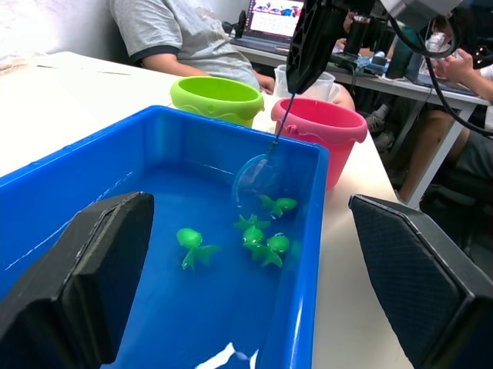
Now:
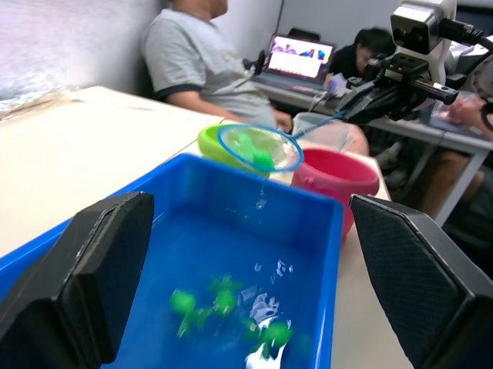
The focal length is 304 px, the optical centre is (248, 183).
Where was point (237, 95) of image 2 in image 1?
[217, 58]
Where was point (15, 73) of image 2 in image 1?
out of view
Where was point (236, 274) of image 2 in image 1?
[216, 228]
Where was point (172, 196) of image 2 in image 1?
[144, 152]
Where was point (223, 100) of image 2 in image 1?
[203, 63]
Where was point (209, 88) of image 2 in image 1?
[187, 50]
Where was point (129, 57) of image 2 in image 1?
[96, 17]
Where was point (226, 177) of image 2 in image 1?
[202, 128]
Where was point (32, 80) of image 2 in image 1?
out of view
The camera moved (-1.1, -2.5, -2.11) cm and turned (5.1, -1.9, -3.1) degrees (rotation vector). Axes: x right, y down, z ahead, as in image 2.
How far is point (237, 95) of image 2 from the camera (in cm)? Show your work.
In image 1: (217, 58)
Lens distortion: small
Corrected for the turn = (217, 58) rotated by (-5.1, 1.9, 3.1) degrees = (234, 88)
Shift in y = 88 - 95 = -7 px, too small to triangulate
Depth by eye ≈ 107.3 cm
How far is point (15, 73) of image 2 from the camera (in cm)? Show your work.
In image 1: out of view, so can't triangulate
Depth by eye ≈ 59.2 cm
